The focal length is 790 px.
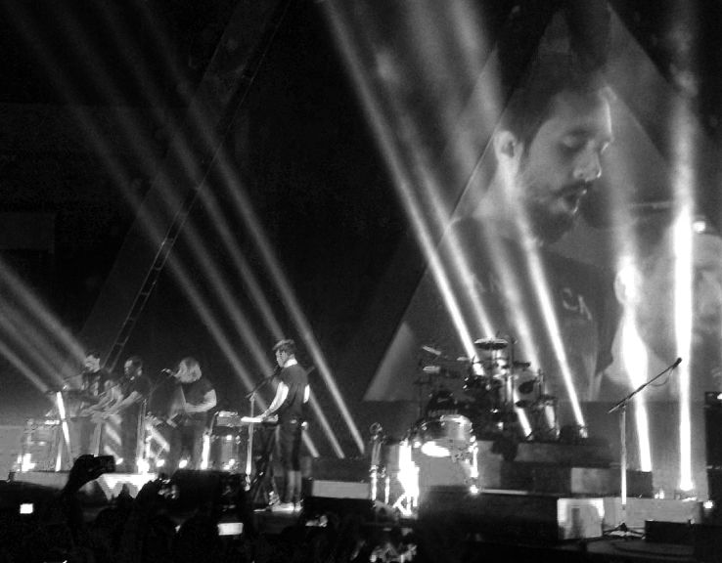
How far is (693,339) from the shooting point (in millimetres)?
9609

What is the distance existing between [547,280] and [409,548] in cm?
782

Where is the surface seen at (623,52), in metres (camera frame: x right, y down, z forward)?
(3.48, -3.04, 10.52)

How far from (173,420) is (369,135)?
5.09 meters

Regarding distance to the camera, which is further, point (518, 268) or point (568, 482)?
point (518, 268)

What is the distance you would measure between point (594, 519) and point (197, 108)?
8449 mm

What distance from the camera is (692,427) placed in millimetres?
9641

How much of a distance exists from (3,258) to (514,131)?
25.2 ft

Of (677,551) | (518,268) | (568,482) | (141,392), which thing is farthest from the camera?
(518,268)

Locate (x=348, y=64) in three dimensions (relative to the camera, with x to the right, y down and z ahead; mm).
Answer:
(-179, -3169, 11617)

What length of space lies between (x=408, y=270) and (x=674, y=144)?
3.91 m

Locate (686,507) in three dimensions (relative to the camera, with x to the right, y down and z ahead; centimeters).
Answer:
(286, 199, 699)

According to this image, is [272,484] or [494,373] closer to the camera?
[272,484]

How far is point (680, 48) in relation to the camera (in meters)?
10.2

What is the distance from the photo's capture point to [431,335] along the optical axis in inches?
444

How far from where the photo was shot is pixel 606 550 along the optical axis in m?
4.89

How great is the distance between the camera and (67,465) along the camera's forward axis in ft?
31.1

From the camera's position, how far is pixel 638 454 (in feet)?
32.6

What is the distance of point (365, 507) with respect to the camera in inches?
166

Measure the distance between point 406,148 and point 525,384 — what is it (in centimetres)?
391

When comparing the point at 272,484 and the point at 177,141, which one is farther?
the point at 177,141

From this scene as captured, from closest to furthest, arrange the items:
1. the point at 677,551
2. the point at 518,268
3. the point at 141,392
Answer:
the point at 677,551, the point at 141,392, the point at 518,268

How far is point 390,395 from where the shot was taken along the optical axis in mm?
11336
